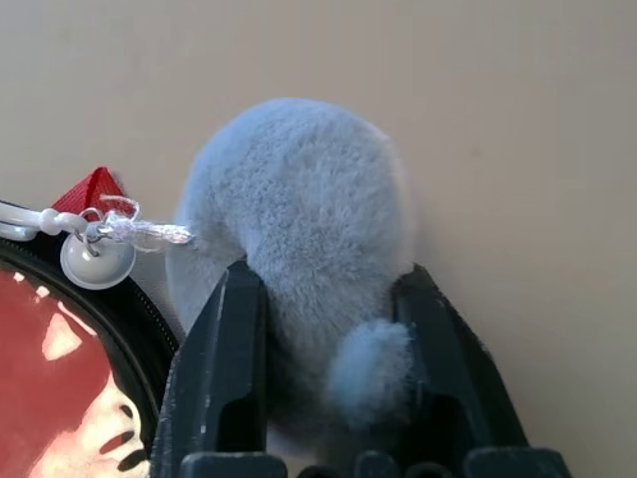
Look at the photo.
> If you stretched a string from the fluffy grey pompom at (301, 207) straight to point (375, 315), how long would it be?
Approx. 2.8 centimeters
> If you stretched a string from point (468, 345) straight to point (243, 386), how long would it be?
Approx. 4.2 centimeters
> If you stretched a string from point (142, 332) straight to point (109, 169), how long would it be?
Approx. 6.2 centimeters
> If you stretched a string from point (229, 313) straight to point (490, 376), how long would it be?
Approx. 4.8 centimeters
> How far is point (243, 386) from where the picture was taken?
Approx. 7.9 centimeters
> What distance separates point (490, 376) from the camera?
Approx. 8.7 centimeters
